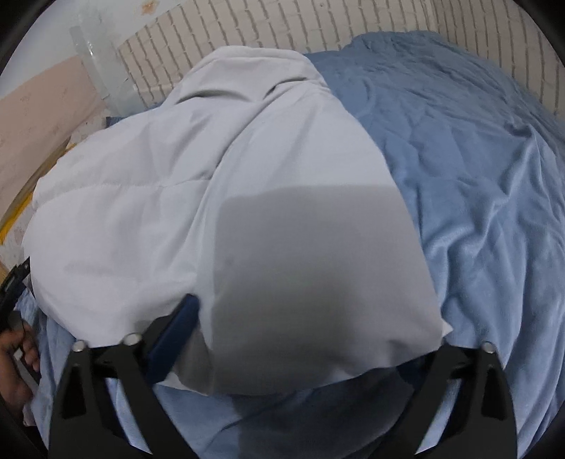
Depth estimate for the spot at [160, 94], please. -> ~45.2 inches
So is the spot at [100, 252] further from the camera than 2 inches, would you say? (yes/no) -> yes
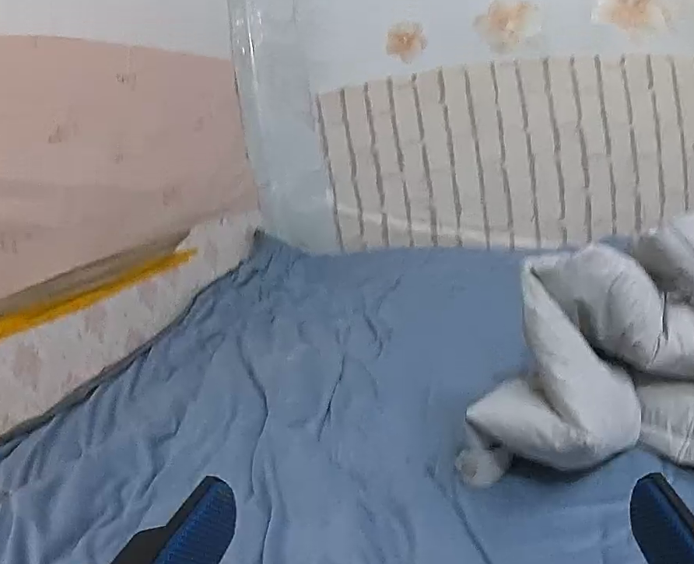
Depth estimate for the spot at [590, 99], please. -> ~49.3 inches
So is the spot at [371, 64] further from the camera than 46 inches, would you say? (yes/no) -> yes
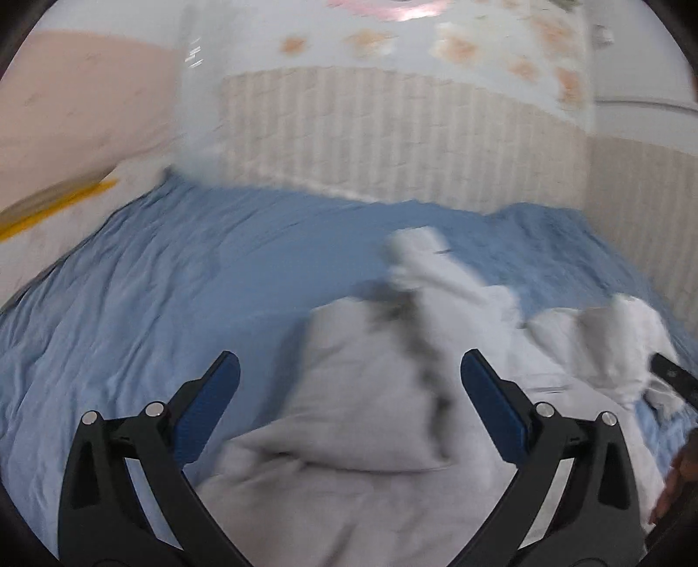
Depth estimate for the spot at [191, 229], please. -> ~28.6 inches
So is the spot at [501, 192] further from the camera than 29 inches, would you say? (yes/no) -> yes
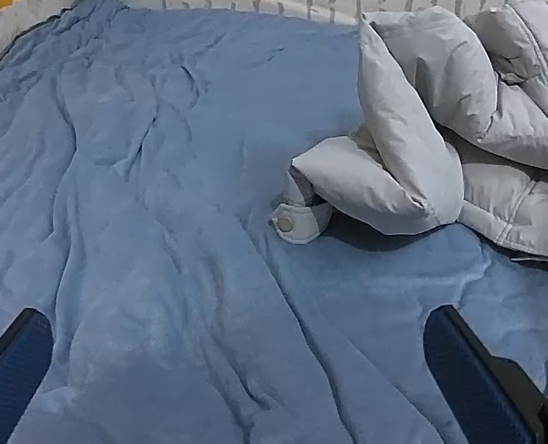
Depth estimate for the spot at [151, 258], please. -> ~16.0 inches
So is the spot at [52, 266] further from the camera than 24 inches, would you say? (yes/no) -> no
